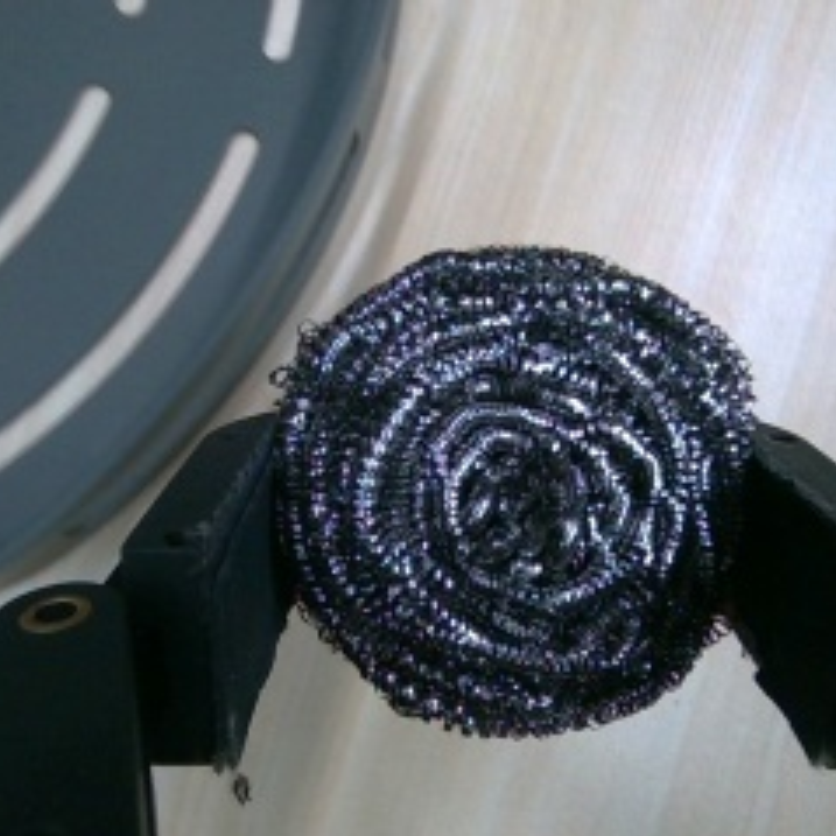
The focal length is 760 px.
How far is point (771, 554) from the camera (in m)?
0.08
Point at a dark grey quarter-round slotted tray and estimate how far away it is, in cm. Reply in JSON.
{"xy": [15, 187], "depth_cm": 19.3}
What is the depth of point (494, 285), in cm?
8.4
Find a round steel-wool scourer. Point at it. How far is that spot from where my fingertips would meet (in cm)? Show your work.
Where the fingertips would meet: pixel (495, 470), depth ~ 11.4 cm
Round steel-wool scourer: pixel (515, 442), depth ~ 8.3 cm
Ahead = object depth - fingertip depth = 8.3 - 11.4 = -3.1 cm
Right of the fingertips ~ 0.0 cm
Down from the fingertips ~ -0.5 cm
Total distance = sqrt(ahead**2 + right**2 + down**2) = sqrt((-3.1)**2 + 0.0**2 + (-0.5)**2) = 3.1 cm
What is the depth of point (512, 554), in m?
0.08
